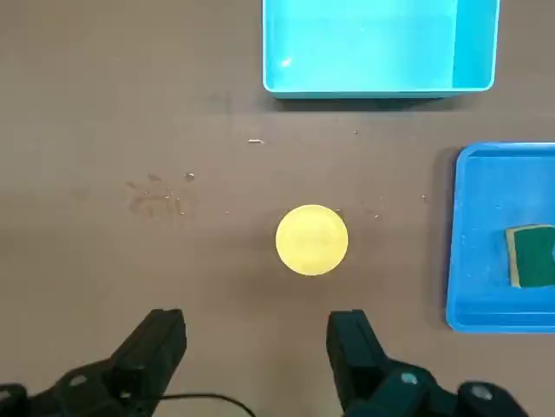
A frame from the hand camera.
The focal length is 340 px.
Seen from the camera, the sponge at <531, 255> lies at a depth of 22.2 in.
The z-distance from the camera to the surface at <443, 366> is 24.8 in.
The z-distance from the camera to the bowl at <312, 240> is 22.1 in.
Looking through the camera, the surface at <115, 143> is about 22.8 in away.
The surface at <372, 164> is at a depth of 22.8 in.
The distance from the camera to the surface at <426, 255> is 23.6 in.
